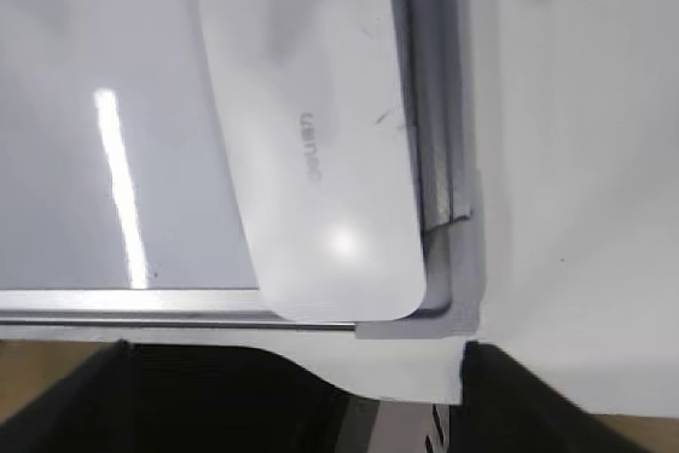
Q1. how far forward along the gripper's pointing direction is the board @ (x=54, y=173) relative to the finger tips
Reply in plain English.
A1. 15.9 centimetres along the approach axis.

Q2. In which direction and by how much should the end effector translate sideways to align with the board @ (x=54, y=173)? Reply in plain English.
A2. I'd say 10.2 centimetres left.

